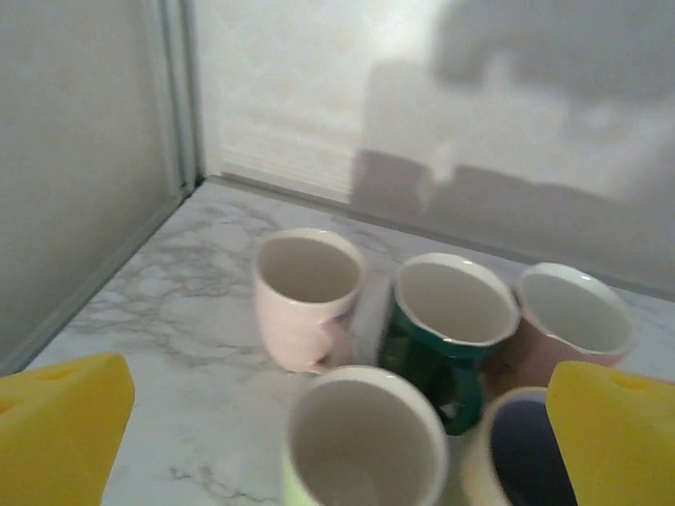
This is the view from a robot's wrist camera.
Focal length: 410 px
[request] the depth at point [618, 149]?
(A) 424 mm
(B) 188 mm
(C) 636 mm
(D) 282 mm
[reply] A
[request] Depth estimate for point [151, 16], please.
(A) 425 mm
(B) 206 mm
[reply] A
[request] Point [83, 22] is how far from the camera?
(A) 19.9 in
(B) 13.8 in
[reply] B
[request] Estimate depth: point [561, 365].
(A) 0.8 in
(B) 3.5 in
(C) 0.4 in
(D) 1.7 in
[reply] B
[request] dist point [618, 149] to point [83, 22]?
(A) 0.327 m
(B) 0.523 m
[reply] B
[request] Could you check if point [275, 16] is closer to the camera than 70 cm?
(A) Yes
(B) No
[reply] A
